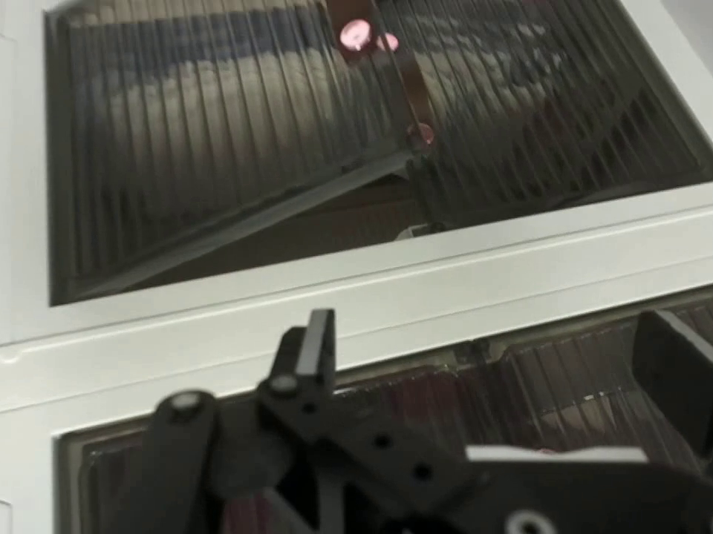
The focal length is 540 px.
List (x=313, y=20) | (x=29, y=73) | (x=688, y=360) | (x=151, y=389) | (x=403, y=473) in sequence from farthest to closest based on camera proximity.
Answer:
(x=313, y=20) → (x=29, y=73) → (x=151, y=389) → (x=688, y=360) → (x=403, y=473)

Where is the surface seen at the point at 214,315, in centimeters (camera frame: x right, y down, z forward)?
(-7.0, 2.4, 27.4)

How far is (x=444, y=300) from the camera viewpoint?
0.290 meters

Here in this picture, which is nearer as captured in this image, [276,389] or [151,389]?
[276,389]

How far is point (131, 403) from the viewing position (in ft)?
0.833

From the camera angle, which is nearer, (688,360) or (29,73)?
(688,360)

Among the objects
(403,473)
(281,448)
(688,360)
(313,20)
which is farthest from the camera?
(313,20)

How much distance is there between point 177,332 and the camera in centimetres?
26.9

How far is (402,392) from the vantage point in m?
0.277

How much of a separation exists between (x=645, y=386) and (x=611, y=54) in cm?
32.1

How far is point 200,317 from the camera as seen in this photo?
27.2cm

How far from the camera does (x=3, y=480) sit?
0.774ft

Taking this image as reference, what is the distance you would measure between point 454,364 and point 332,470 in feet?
0.653

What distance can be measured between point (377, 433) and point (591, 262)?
0.254 metres

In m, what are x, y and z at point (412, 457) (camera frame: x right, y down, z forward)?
(0.009, 0.031, 0.087)

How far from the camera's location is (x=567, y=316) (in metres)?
0.296

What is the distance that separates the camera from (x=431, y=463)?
8.6 cm

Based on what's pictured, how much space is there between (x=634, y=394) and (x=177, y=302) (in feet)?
0.806

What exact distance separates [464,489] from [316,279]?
0.693ft

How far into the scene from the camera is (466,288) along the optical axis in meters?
0.294

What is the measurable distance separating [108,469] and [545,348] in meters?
0.223

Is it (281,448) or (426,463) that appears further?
(281,448)

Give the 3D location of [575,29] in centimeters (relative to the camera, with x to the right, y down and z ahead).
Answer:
(16.9, -18.4, 41.4)
